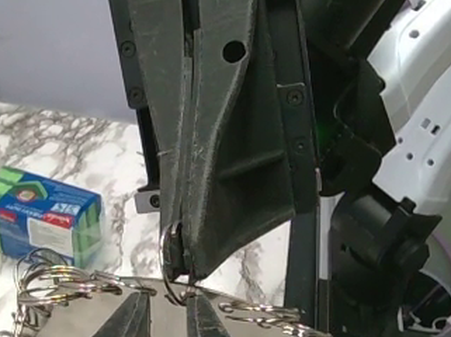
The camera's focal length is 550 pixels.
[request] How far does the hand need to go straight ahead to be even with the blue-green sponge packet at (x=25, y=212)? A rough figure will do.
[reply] 29 centimetres or so.
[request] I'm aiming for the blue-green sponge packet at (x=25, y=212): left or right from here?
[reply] Left for the blue-green sponge packet at (x=25, y=212).
